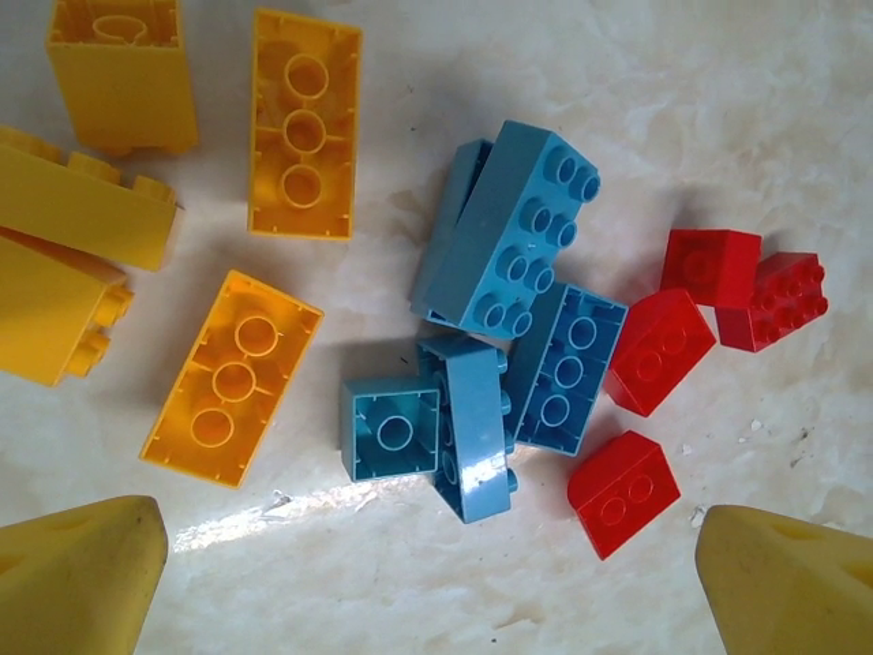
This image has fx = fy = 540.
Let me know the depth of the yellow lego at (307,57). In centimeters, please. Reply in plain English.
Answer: The yellow lego at (307,57) appears at a camera distance of 15.9 cm.
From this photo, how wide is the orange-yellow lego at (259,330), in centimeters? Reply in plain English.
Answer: The physical width of the orange-yellow lego at (259,330) comes out to 3.1 cm.
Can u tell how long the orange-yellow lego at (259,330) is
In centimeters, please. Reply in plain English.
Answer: In the real world, the longest dimension of the orange-yellow lego at (259,330) is about 6.3 cm.
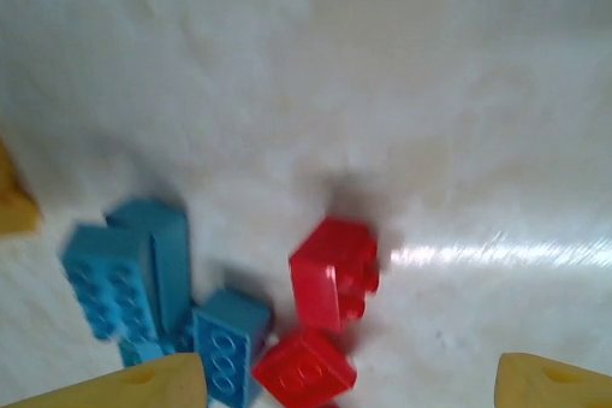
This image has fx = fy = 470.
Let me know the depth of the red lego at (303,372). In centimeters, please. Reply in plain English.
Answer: The red lego at (303,372) appears at a camera distance of 21.6 cm.
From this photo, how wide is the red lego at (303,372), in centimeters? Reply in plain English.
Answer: The physical width of the red lego at (303,372) comes out to 3.5 cm.
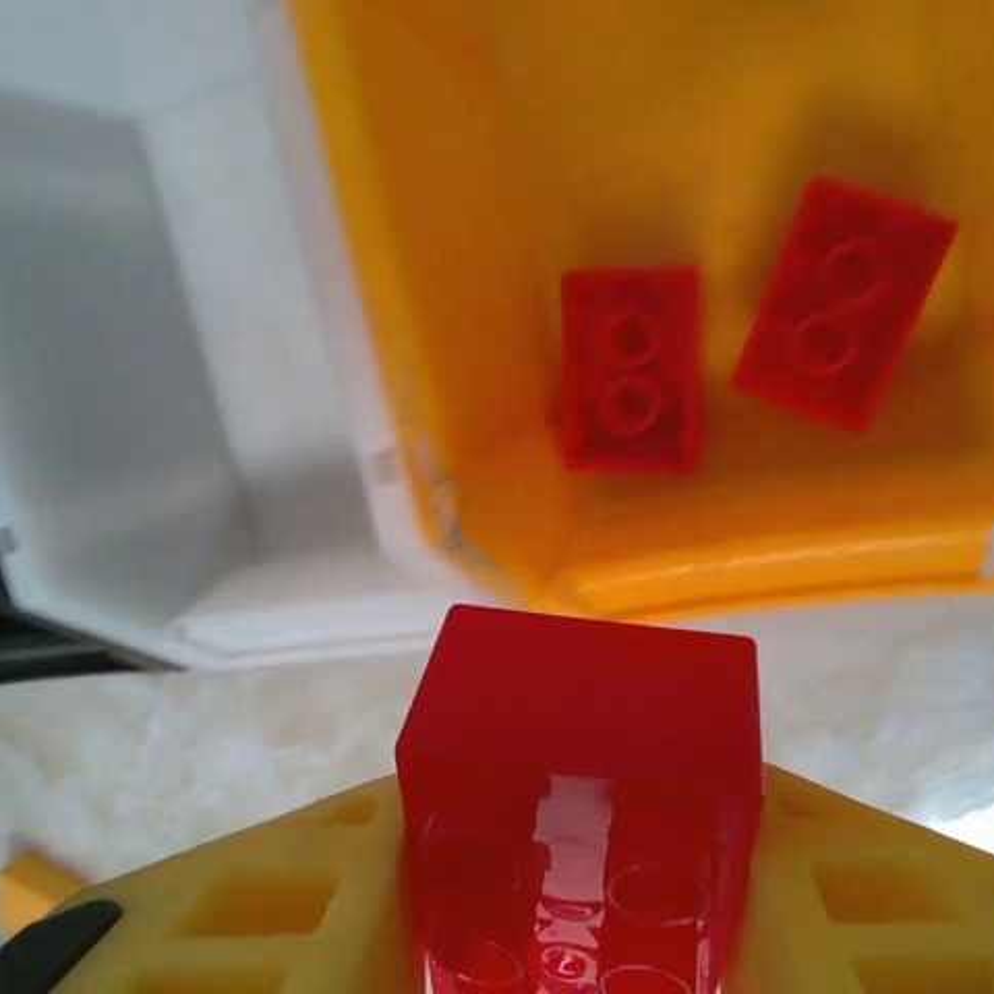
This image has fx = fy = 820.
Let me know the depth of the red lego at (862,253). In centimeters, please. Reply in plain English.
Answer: The red lego at (862,253) appears at a camera distance of 17.2 cm.
